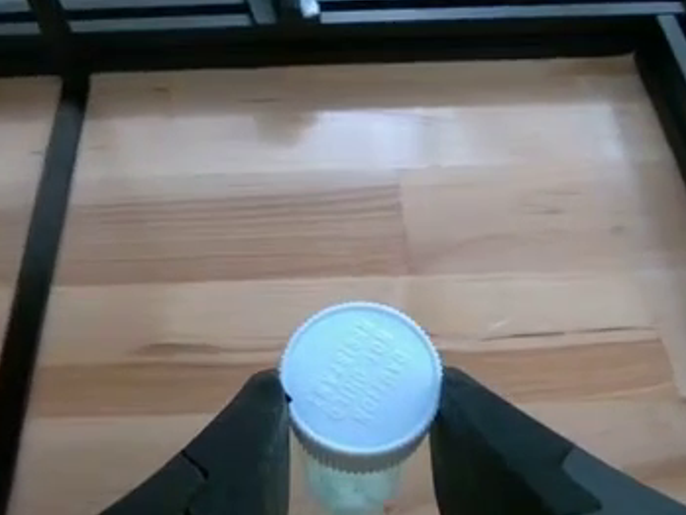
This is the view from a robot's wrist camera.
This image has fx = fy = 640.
Query: Between the bottle at column 360, row 390 and the surface at column 14, row 246, which is at greater depth?
Result: the surface at column 14, row 246
Query: How long would a straight line from the surface at column 295, row 59 to the bottle at column 360, row 390 be?
Result: 7.3 in
Query: what depth is the surface at column 295, row 59 at
Result: 10.0 in
